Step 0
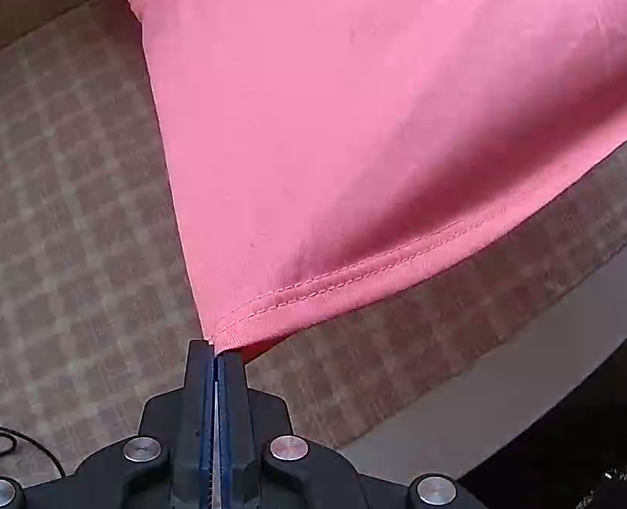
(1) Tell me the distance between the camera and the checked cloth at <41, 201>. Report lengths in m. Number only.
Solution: 0.389
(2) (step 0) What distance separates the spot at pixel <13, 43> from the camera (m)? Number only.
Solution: 0.436
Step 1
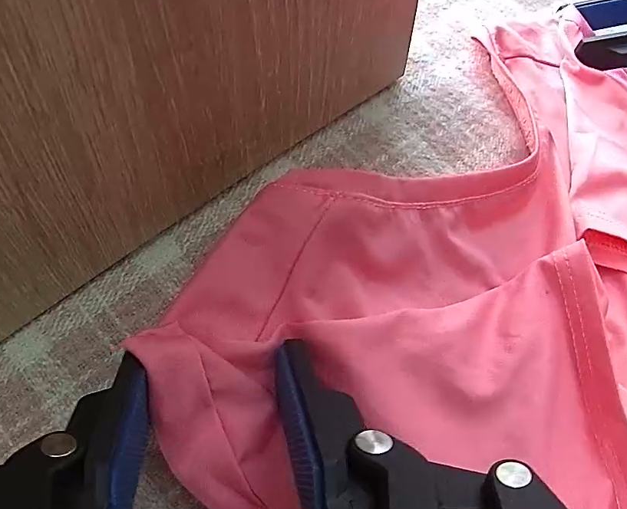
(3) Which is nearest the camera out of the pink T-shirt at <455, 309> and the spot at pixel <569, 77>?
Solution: pink T-shirt at <455, 309>
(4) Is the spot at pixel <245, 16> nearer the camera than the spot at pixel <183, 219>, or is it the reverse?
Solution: spot at pixel <245, 16>
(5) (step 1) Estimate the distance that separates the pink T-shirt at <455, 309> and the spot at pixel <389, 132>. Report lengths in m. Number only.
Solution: 0.067
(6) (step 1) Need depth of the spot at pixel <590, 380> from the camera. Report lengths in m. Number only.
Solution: 0.135
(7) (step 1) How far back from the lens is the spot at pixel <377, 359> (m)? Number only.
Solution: 0.126
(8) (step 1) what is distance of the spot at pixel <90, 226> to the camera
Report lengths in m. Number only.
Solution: 0.108
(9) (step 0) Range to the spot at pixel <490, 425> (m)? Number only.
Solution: 0.347
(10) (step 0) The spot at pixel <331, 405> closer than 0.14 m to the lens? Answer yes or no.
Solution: No.
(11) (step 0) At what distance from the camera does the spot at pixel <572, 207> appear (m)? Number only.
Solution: 0.410
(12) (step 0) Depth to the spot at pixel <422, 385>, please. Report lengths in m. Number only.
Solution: 0.357
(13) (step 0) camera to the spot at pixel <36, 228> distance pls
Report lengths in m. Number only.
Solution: 0.381
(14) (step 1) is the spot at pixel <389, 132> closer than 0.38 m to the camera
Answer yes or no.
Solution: Yes.
